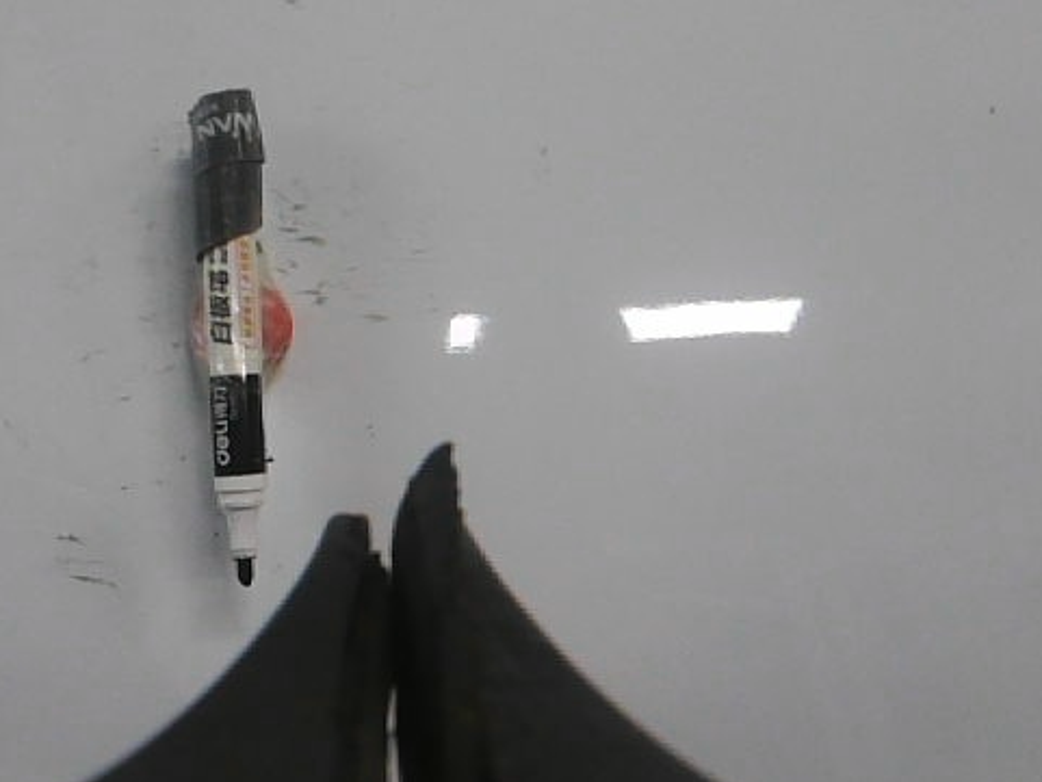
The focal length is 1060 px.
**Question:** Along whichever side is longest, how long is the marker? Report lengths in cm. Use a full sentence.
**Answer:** The real-world length of the marker comes to approximately 14 centimetres.

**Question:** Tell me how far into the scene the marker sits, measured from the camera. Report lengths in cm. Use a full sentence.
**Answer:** The depth of the marker is 30 centimetres.

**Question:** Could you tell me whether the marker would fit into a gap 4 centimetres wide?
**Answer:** Yes.

